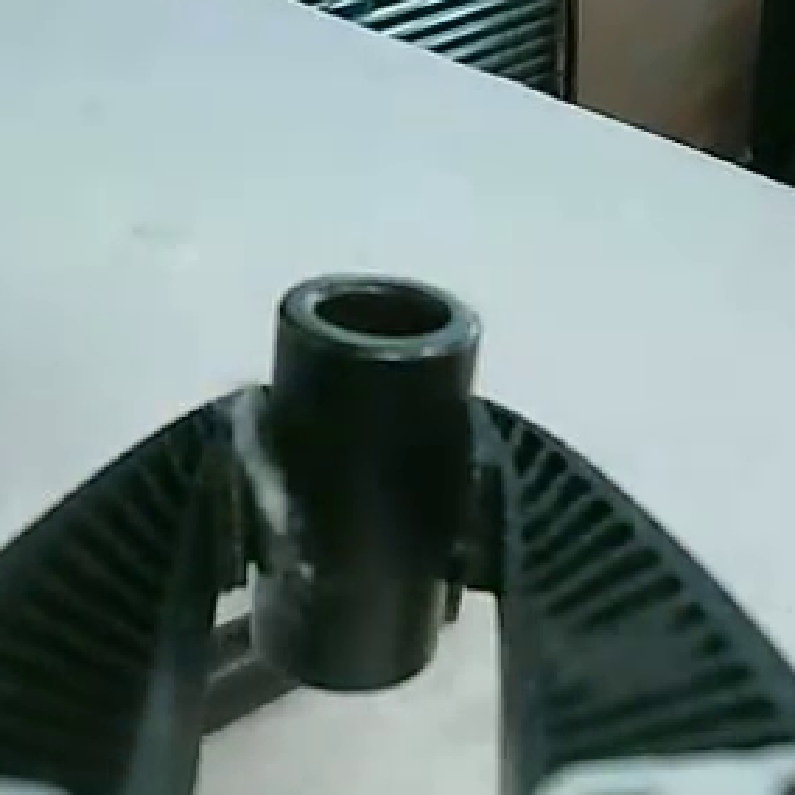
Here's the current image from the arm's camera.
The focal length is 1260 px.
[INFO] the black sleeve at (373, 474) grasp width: 0.9 inches.
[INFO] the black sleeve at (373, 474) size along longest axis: 1.6 inches.
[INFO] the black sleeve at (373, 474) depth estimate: 4.7 inches.
